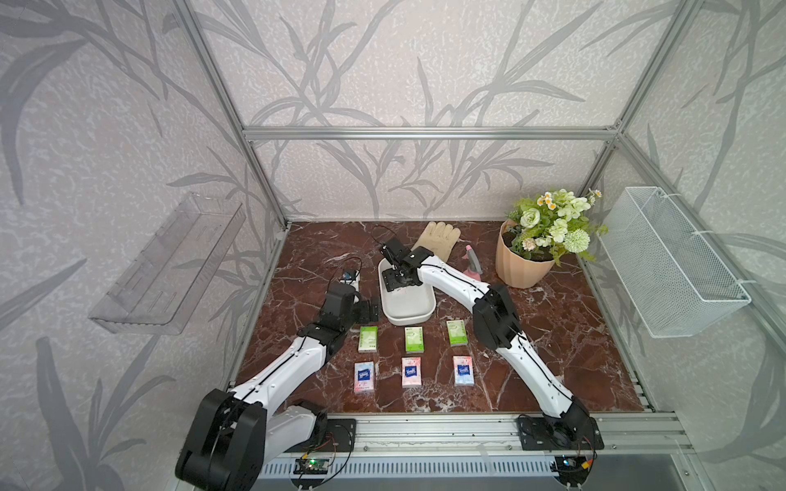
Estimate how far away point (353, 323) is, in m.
0.736
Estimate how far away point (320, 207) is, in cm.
122.2
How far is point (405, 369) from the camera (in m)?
0.829
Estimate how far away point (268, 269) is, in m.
1.139
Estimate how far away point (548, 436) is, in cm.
74.1
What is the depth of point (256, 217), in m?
1.088
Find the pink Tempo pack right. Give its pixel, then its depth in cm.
(411, 365), 83.5 cm
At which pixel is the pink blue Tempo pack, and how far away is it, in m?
(364, 372), 0.824 m
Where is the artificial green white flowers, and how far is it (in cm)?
(533, 230), 83.9 cm
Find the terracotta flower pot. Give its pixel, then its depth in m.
(522, 272), 0.924 m
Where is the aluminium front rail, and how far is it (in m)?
(418, 436), 0.761 m
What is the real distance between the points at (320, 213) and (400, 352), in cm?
67.3
